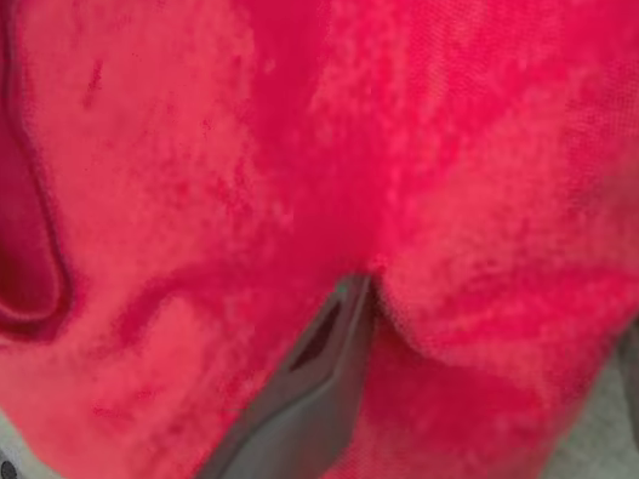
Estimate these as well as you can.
camera-to-point (x=11, y=108) distance: 6.7 inches
camera-nearest of point (x=270, y=100) and point (x=115, y=336): Point (x=270, y=100)
point (x=110, y=285) depth (from camera): 6.0 inches
point (x=137, y=440) depth value: 6.1 inches
